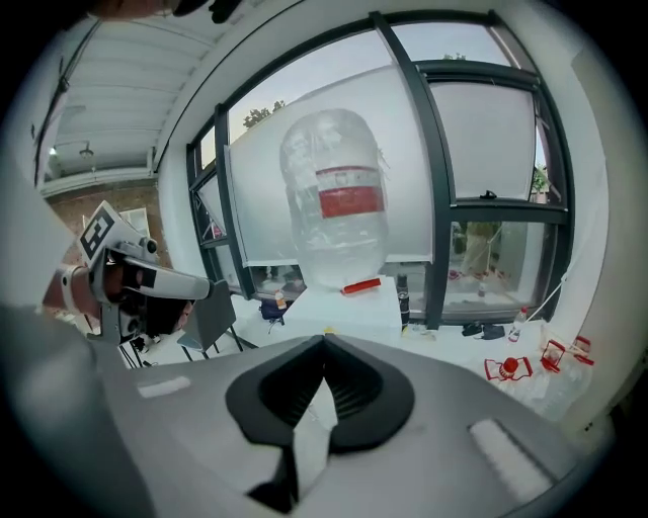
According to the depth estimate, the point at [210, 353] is 45.8 inches from the camera.
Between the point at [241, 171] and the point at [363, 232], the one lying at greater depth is the point at [241, 171].
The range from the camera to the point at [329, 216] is 12.1 inches.
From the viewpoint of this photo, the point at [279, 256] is 49.2 inches away.
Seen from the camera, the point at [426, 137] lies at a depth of 21.0 inches.
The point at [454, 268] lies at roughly 30.2 inches from the camera.
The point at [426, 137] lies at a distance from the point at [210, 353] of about 91.0 inches.
